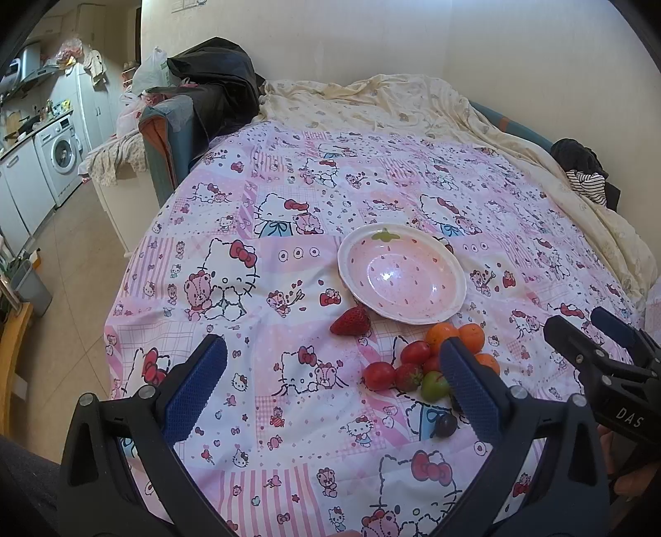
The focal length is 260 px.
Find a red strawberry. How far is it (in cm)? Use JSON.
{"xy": [354, 321], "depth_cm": 28.2}
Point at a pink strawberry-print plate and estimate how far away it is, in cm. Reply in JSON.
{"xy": [395, 269], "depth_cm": 38.9}
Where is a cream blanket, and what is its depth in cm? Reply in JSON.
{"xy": [418, 105], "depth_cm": 120.5}
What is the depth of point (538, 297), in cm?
33.9
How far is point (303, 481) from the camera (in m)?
0.15
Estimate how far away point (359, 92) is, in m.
1.22
